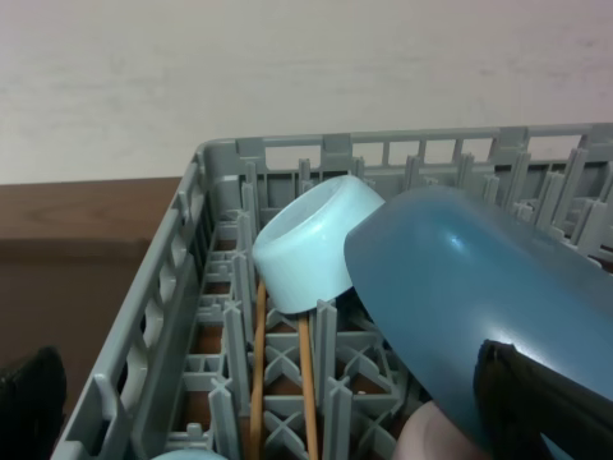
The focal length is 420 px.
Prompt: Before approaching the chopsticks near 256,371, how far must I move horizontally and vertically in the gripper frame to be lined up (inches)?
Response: left 0.2 in, down 5.2 in

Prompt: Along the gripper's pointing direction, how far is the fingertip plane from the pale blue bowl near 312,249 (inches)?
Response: approximately 6.4 in

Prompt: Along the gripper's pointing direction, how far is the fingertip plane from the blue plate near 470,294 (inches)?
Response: approximately 2.1 in

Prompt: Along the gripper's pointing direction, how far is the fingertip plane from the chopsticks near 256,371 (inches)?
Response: approximately 5.6 in

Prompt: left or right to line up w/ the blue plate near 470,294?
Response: right

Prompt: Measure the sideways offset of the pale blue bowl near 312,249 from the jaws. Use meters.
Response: right 0.031 m

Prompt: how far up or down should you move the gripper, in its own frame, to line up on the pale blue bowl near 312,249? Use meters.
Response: down 0.051 m

